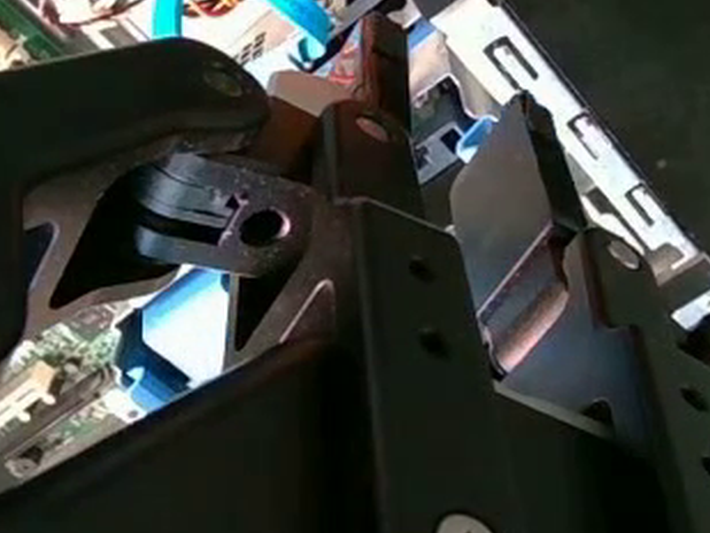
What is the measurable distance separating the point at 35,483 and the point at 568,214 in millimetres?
82

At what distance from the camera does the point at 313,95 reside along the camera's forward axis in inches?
4.94

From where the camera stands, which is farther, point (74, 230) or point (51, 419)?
point (51, 419)

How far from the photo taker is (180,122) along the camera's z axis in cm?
10.2

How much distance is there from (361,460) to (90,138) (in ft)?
0.145

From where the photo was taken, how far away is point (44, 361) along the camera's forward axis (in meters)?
0.422

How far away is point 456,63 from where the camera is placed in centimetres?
20.0

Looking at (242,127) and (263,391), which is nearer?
(263,391)

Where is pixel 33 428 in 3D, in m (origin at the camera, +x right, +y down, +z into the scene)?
(-0.152, 0.076, 0.443)

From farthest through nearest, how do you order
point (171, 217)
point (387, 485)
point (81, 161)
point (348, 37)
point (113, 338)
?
point (113, 338) > point (348, 37) > point (171, 217) > point (81, 161) > point (387, 485)

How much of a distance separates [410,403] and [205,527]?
1.9 cm

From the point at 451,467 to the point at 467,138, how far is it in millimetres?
129

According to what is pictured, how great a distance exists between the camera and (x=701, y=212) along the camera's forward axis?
18.6 cm

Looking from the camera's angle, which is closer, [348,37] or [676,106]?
[676,106]

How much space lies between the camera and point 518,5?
0.158 metres

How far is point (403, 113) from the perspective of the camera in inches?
5.03

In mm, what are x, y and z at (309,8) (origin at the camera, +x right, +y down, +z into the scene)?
(-12, -65, 225)

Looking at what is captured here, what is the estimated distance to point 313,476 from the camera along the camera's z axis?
0.244ft

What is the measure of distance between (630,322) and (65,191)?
64 millimetres

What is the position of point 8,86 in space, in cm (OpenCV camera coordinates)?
(-3.5, -1.8, 9.2)

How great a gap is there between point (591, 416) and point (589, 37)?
0.086 m

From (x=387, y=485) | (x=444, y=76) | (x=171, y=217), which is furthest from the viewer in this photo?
(x=444, y=76)

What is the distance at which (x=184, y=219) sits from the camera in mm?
112
